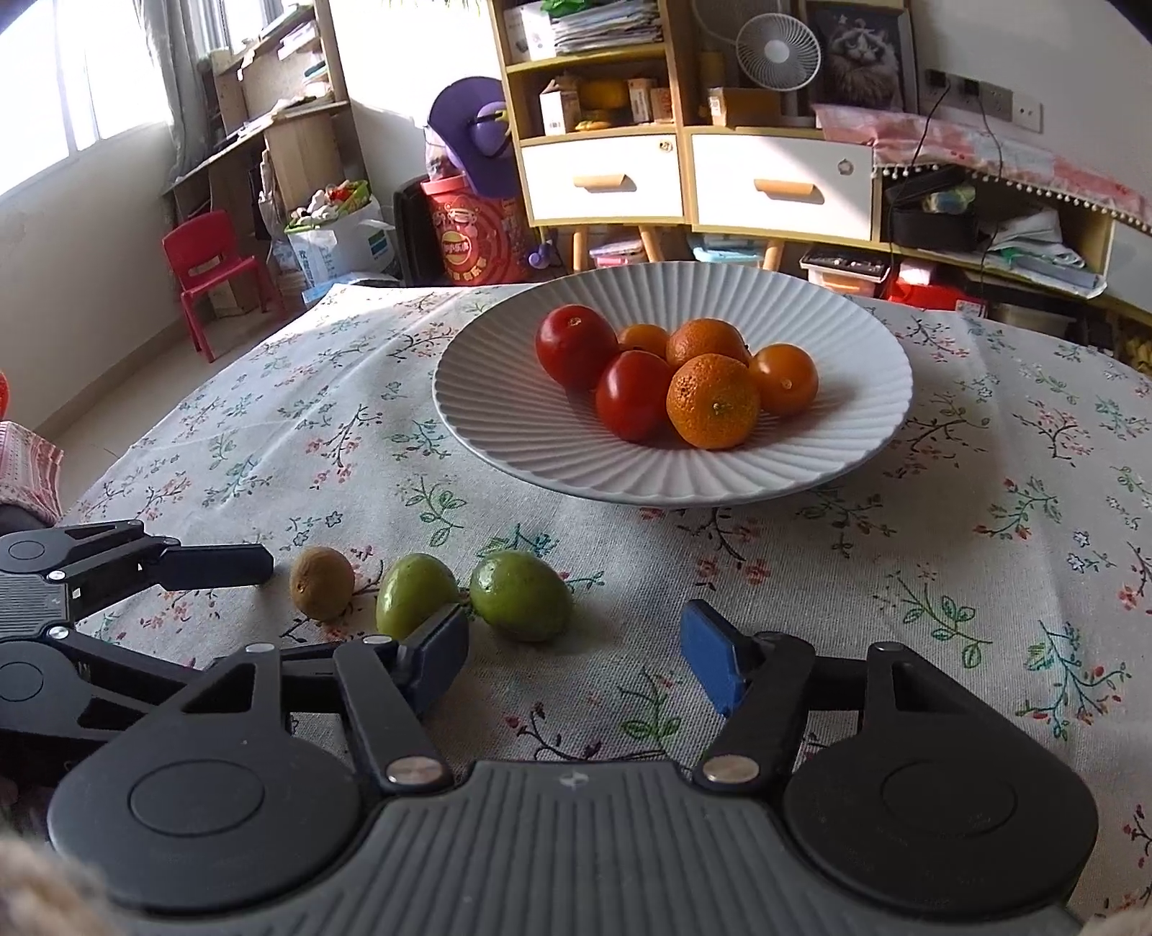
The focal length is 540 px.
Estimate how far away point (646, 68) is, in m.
0.901
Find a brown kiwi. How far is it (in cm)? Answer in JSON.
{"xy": [322, 583], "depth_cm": 17.5}
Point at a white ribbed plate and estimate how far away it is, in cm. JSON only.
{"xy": [494, 394], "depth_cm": 22.4}
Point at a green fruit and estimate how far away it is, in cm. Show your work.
Pixel: (518, 592)
Edges: (482, 561), (560, 633)
Apparent span = √((560 − 482)² + (633 − 561)²) = 106 px
Physical span ≈ 3.2 cm
Depth = focal length × physical span / apparent span = 540 × 3.2 / 106 = 16.3 cm
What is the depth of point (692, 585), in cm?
16.8
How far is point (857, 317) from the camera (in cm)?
22.3
